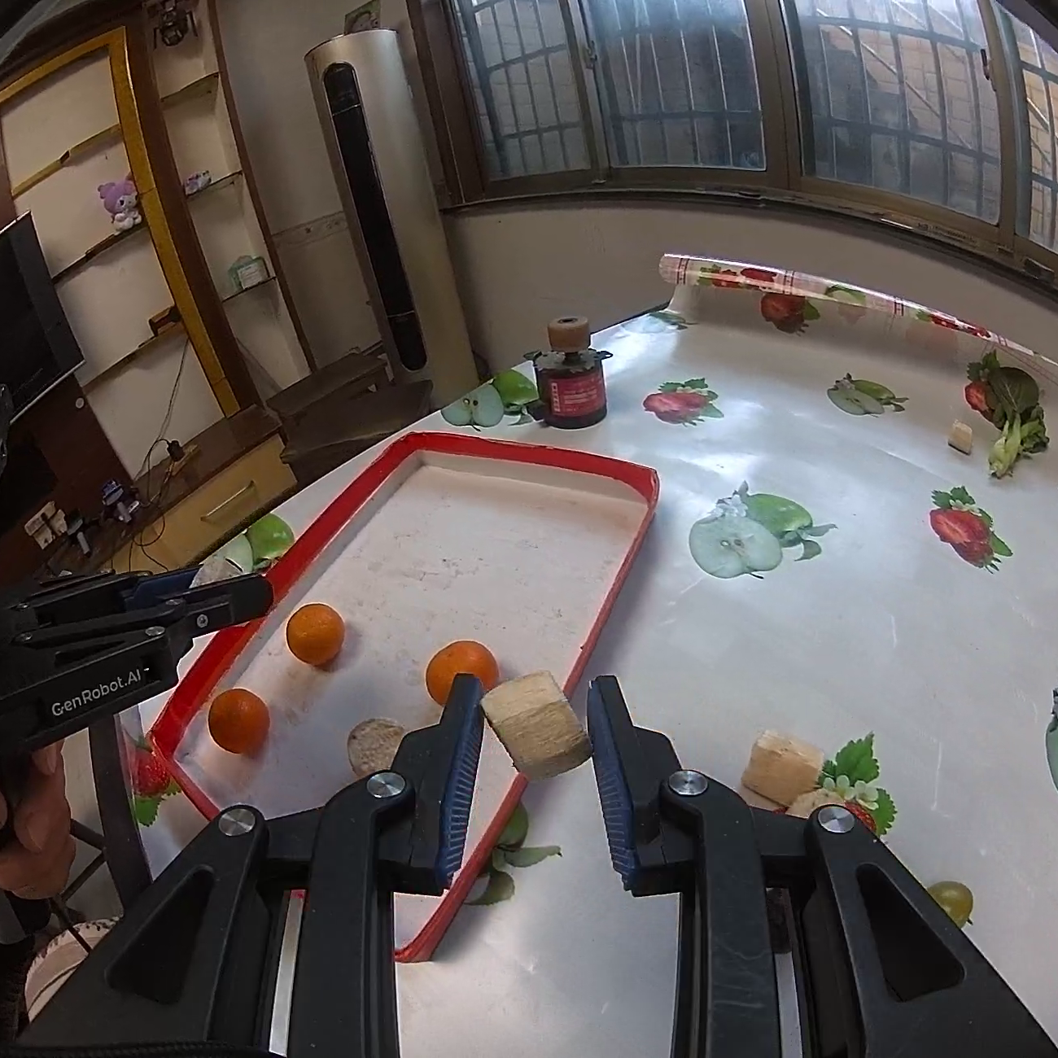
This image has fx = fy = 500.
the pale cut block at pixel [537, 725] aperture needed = 2 centimeters
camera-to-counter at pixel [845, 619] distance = 24 centimeters
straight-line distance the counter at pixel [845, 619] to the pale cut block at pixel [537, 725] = 22 centimeters
